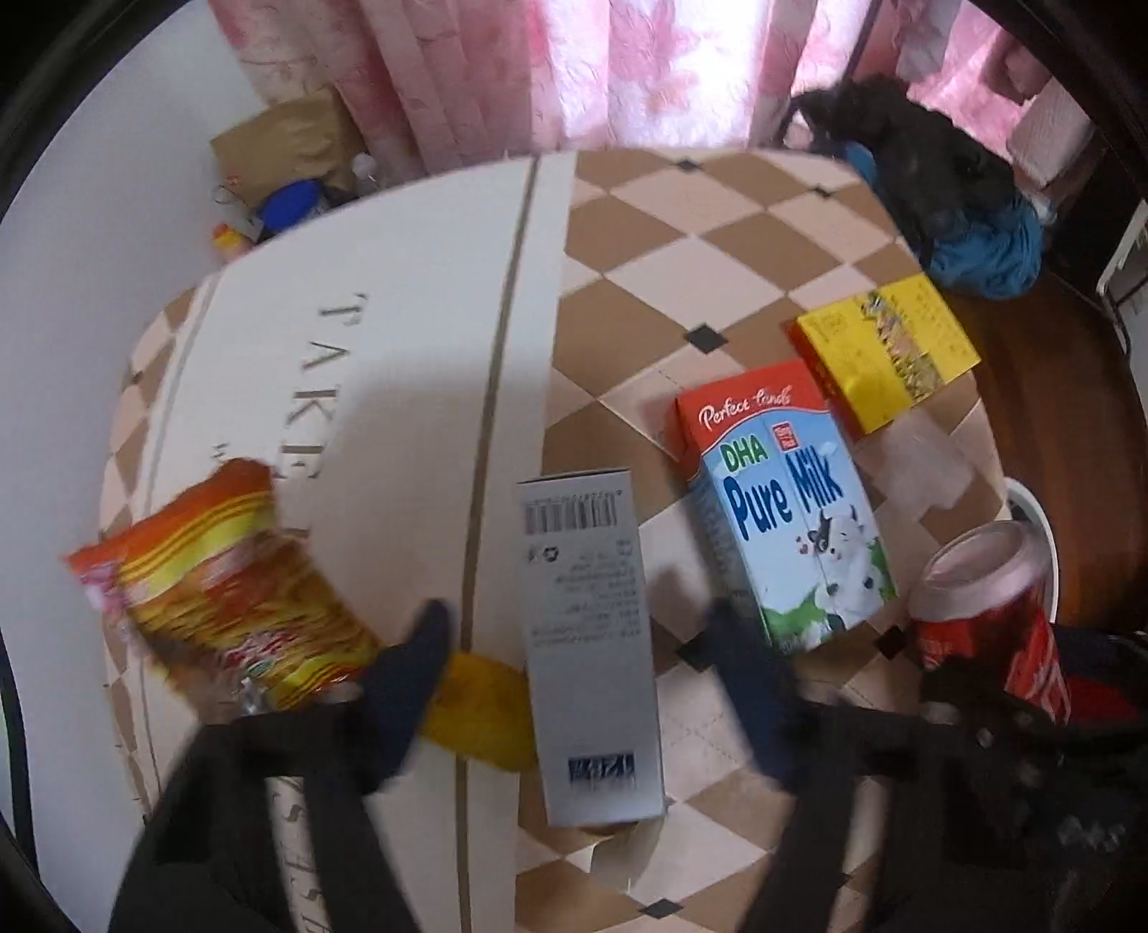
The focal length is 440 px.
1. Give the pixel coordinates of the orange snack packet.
(214, 588)
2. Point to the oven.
not in the image
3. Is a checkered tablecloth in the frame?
yep
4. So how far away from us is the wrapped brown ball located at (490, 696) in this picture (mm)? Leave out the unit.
no wrapped brown ball in view
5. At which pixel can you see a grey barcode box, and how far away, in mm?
(589, 646), 99 millimetres
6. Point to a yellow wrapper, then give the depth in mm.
(481, 710), 111 millimetres
